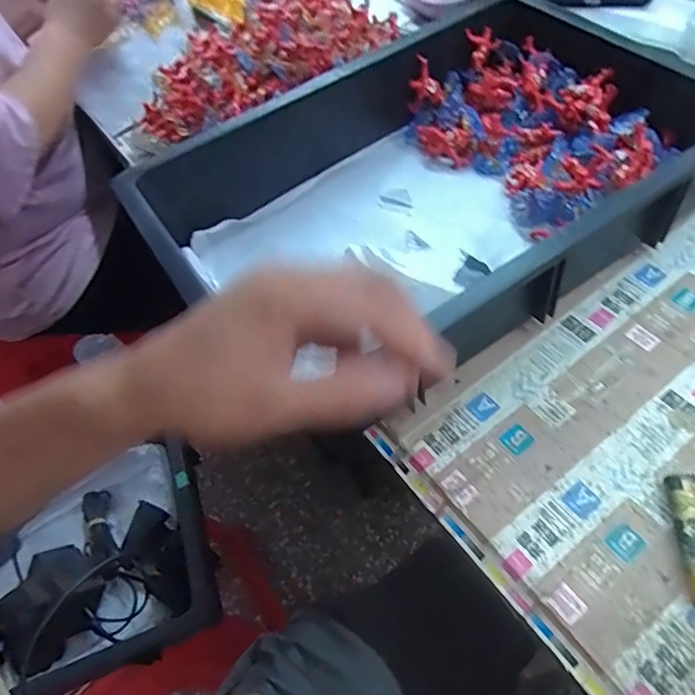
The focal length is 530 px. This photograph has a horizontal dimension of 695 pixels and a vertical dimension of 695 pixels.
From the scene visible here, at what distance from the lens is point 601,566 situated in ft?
1.005

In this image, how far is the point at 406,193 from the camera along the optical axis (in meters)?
0.518

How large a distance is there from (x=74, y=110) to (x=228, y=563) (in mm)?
820

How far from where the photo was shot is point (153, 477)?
69.0 centimetres

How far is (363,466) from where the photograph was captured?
1.136m

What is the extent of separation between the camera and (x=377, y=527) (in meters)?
1.071

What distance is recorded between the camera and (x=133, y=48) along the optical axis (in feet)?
3.026

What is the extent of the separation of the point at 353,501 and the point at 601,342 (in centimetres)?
80.9

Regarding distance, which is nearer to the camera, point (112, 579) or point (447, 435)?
point (447, 435)

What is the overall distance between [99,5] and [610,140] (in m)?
0.713

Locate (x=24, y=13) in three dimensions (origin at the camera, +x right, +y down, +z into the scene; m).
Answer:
(-0.502, -0.522, 0.927)

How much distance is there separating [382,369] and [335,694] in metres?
0.329

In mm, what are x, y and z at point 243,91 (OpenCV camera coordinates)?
(-111, -280, 618)

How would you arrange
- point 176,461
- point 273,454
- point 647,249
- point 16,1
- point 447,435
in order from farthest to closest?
point 273,454, point 16,1, point 176,461, point 647,249, point 447,435

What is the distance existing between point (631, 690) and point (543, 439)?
0.159 m

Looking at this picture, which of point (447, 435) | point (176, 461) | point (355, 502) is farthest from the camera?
point (355, 502)

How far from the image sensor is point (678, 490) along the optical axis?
0.311 metres

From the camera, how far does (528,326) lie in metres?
0.416

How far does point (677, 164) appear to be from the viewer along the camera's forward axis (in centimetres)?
35.9

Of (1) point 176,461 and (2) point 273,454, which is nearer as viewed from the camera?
(1) point 176,461

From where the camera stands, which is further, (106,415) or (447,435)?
(447,435)

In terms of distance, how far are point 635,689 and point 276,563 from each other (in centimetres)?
88.4

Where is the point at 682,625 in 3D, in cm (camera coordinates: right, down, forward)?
(19.6, 16.3, 27.9)
